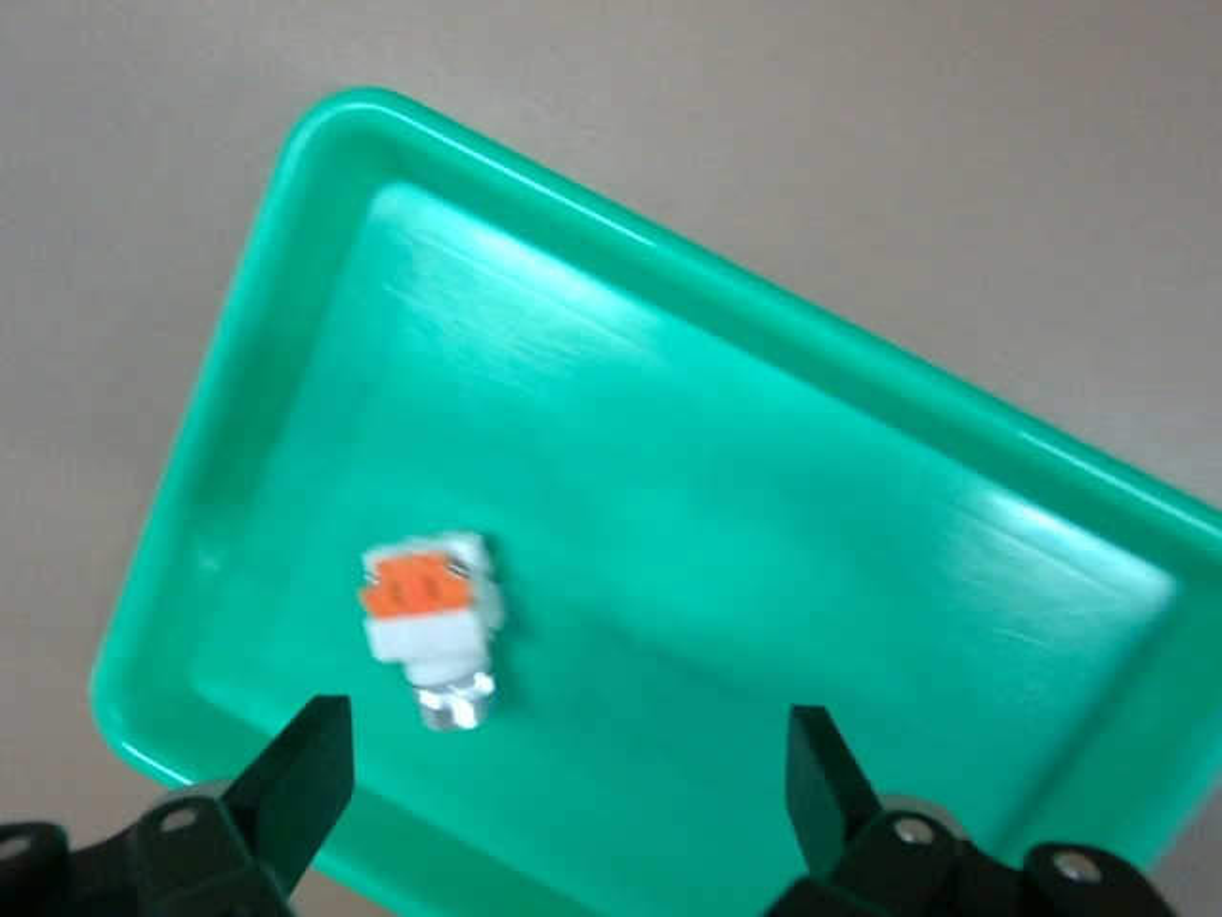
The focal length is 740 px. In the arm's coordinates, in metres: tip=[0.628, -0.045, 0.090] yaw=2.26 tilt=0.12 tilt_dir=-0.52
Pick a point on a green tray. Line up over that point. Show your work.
Green tray: pixel (749, 514)
Going straight down, the gripper lands at: (618, 609)
Offset right in the picture: about 0.045 m
Offset up in the picture: about 0.034 m
Picture right, in the arm's axes = (cos(yaw), sin(yaw)) = (cos(2.26), sin(2.26)) = (-0.636, 0.772)
Picture up, in the arm's axes = (-sin(yaw), cos(yaw)) = (-0.772, -0.636)
Move = offset right * picture right + offset up * picture up = 0.045 * (-0.636, 0.772) + 0.034 * (-0.772, -0.636) = (-0.055, 0.013) m
Goal = tip + move = (0.628, -0.045) + (-0.055, 0.013) = (0.573, -0.032) m
Distance to move = sqrt((-0.055)^2 + 0.013^2) = 0.057 m
Lined up already (within 0.02 m)? 0.057 >= 0.02, so no
